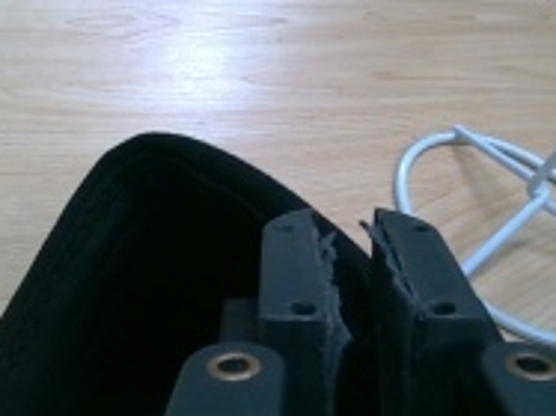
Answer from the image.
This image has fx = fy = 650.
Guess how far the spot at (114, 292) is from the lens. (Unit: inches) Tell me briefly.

The spot at (114, 292) sits 6.2 in from the camera.

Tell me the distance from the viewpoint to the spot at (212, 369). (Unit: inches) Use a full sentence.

The estimated depth of the spot at (212, 369) from the camera is 2.7 in.

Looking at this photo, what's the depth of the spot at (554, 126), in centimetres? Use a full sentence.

The distance between the lens and the spot at (554, 126) is 42.0 cm.

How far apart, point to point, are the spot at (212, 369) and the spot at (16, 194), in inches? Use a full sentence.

The vector from the spot at (212, 369) to the spot at (16, 194) has a length of 7.8 in.

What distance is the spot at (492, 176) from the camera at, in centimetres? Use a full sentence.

The camera is separated from the spot at (492, 176) by 35.8 cm.

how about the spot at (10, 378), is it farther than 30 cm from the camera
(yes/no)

no

